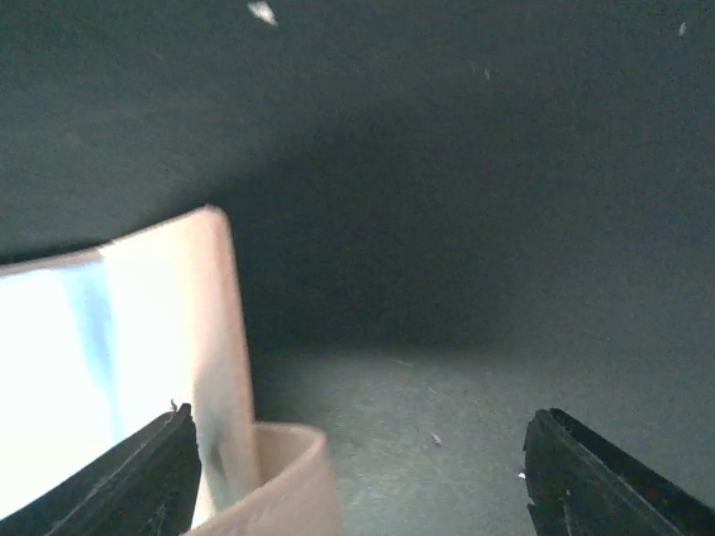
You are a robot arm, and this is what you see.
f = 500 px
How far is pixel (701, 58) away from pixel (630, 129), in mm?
That's roughly 29 mm.
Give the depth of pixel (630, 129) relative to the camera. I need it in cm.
It's roughly 14.7 cm from the lens.
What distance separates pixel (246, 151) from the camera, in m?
0.145 m from the camera.
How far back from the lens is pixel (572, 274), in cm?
15.0 cm, roughly.
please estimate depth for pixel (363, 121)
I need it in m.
The camera is 0.145 m from pixel (363, 121).
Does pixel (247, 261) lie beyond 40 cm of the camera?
no
